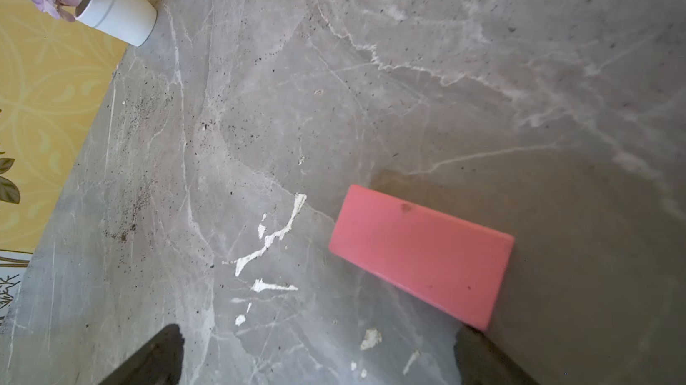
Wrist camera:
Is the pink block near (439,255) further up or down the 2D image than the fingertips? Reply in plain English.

In the 2D image, the pink block near (439,255) appears further up.

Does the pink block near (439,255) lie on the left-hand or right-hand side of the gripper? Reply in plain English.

The pink block near (439,255) is positioned to the gripper's right.

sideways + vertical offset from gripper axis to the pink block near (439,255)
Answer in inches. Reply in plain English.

Aligning the claw with the pink block near (439,255) in the tool frame takes 1.6 in right and 1.1 in up.

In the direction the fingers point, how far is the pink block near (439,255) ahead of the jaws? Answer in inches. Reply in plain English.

Projected onto the approach axis, the distance from the fingertips to the pink block near (439,255) comes to 0.4 in.

